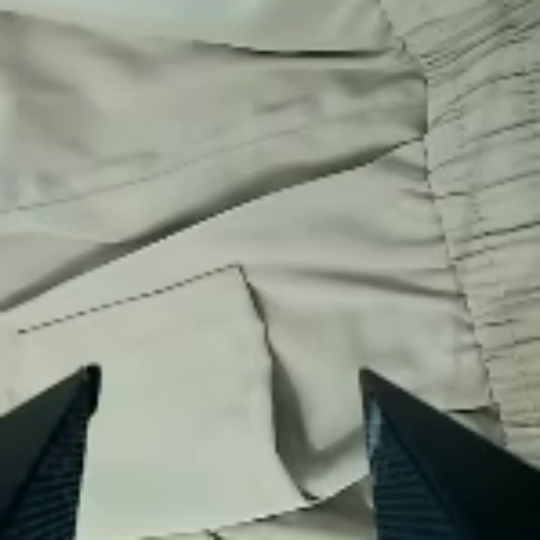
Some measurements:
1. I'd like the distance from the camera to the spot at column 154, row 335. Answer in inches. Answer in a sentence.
The distance from the camera to the spot at column 154, row 335 is 14.8 inches.
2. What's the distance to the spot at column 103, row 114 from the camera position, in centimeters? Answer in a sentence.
From the viewpoint of this photo, the spot at column 103, row 114 is 37.3 centimeters away.
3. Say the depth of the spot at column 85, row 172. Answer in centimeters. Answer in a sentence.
Looking through the camera, the spot at column 85, row 172 is about 38.2 centimeters away.
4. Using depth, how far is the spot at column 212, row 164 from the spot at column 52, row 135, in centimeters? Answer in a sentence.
Measured in 3D, the distance from the spot at column 212, row 164 to the spot at column 52, row 135 is 8.3 centimeters.
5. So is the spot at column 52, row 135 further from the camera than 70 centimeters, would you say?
No.
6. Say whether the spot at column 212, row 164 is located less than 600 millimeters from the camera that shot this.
Yes.
